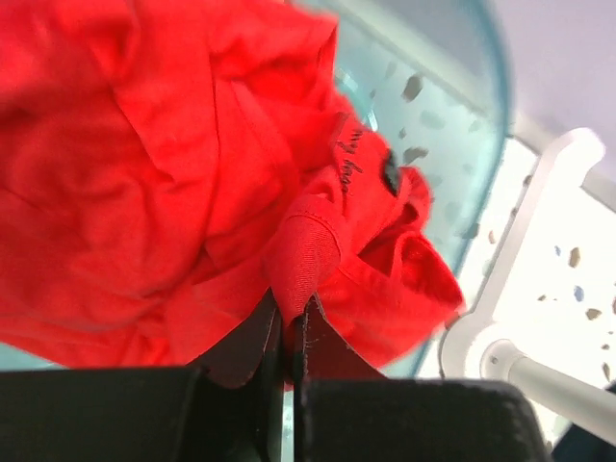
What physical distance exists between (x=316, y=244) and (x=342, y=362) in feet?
0.17

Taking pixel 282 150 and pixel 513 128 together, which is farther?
pixel 513 128

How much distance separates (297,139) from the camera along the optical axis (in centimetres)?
18.9

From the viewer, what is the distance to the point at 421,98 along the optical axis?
266mm

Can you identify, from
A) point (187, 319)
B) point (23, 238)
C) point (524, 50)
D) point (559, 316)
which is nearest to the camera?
point (23, 238)

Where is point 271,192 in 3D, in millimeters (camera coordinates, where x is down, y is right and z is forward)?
(-20, -20, 182)

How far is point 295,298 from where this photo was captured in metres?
0.12

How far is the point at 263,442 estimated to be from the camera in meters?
0.06

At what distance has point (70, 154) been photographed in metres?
0.16

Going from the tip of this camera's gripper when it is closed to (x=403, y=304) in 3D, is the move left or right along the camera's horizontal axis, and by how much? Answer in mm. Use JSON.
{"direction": "right", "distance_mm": 44}

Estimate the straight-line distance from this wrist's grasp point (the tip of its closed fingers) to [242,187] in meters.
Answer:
0.06

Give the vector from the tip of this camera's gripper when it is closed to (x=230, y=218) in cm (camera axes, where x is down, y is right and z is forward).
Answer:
(-3.2, -3.3, 3.5)

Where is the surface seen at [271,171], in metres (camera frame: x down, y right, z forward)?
(-0.030, -0.020, 0.182)

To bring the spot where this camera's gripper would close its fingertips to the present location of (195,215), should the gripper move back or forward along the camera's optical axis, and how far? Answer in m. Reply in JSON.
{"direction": "forward", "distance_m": 0.033}

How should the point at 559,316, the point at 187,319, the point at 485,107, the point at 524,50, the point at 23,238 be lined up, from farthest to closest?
the point at 559,316, the point at 485,107, the point at 524,50, the point at 187,319, the point at 23,238

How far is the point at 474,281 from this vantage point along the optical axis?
0.29 metres

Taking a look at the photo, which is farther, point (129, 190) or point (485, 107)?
point (485, 107)

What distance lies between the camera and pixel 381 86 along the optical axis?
254 mm

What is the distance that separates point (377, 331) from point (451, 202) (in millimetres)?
162

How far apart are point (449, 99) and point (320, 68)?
119 mm

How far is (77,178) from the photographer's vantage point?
0.549ft

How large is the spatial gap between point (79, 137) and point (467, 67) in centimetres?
26.1

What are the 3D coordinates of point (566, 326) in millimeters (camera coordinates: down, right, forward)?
(79, 216, 318)

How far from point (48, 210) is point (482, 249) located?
27.8 centimetres

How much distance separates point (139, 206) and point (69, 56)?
0.07m

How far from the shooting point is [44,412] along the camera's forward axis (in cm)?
3.1

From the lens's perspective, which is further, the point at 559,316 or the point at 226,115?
the point at 559,316
